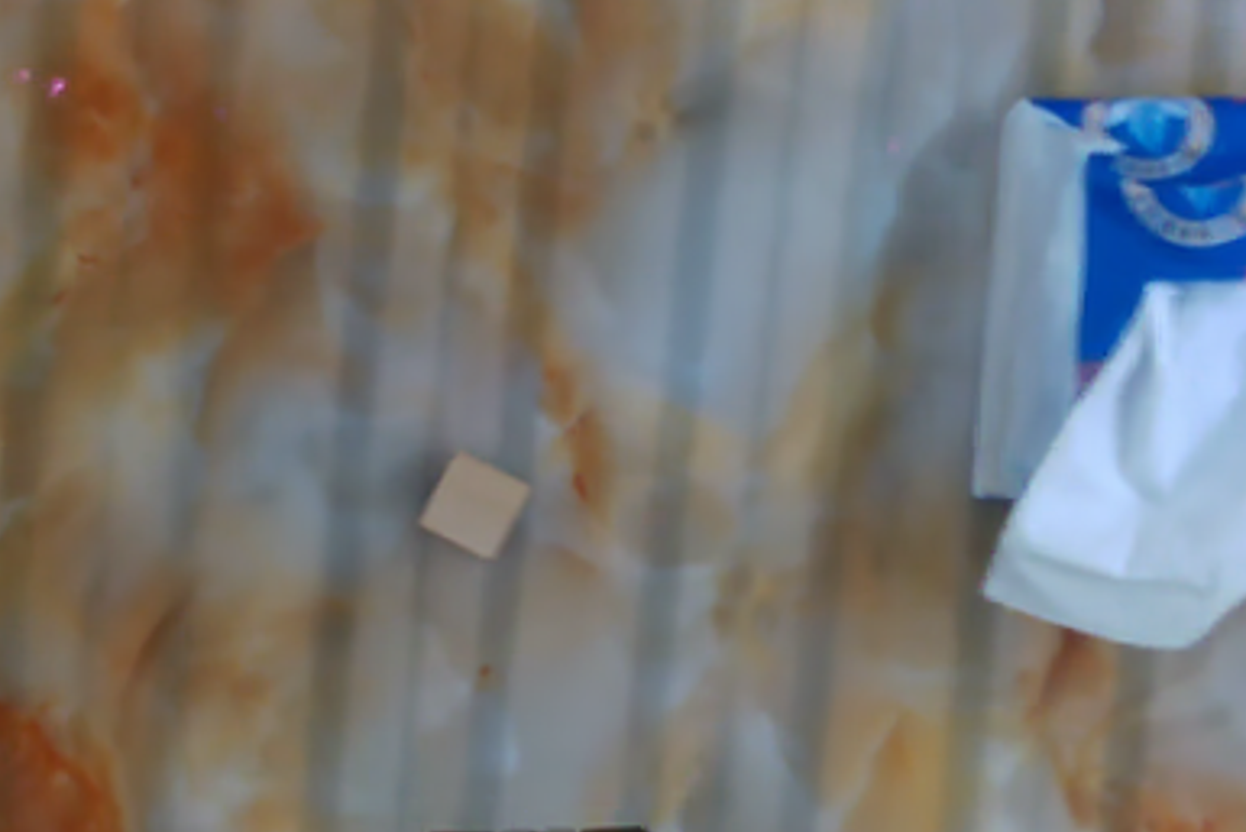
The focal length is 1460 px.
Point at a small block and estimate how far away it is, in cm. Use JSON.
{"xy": [477, 503], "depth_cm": 34.4}
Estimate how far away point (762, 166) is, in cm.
36.0
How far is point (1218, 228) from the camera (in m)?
0.306
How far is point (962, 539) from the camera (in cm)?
36.5
